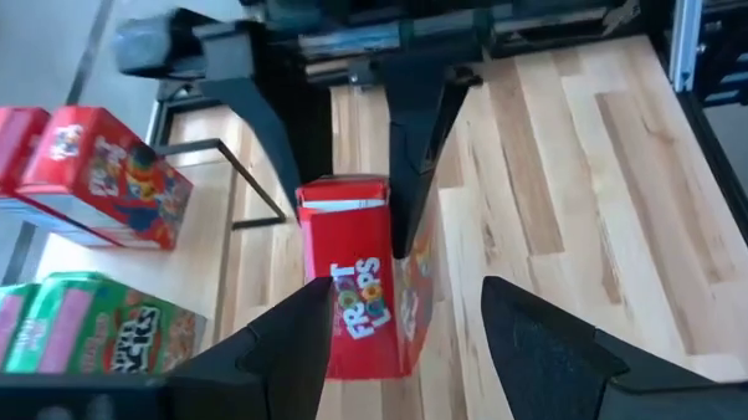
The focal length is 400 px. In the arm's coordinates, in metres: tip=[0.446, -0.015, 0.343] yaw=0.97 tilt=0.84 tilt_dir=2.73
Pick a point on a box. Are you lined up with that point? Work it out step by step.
Box: pixel (362, 291)
Going straight down, the gripper lands at: (456, 396)
Error right in the image ≈ -0.021 m
Error up in the image ≈ 0.011 m
Image right, in the arm's axes = (cos(yaw), sin(yaw)) = (cos(0.97), sin(0.97)) = (0.565, 0.825)
Image up, in the arm's axes = (-sin(yaw), cos(yaw)) = (-0.825, 0.565)
Move = error right · image right + error up · image up = -0.021 · (0.565, 0.825) + 0.011 · (-0.825, 0.565) = (-0.021, -0.011) m
Target = tip + move = (0.446, -0.015) + (-0.021, -0.011) = (0.425, -0.026) m
Distance to move = √((-0.021)² + (-0.011)²) = 0.024 m
Lined up (within 0.02 m)? 0.024 ≥ 0.02, so no
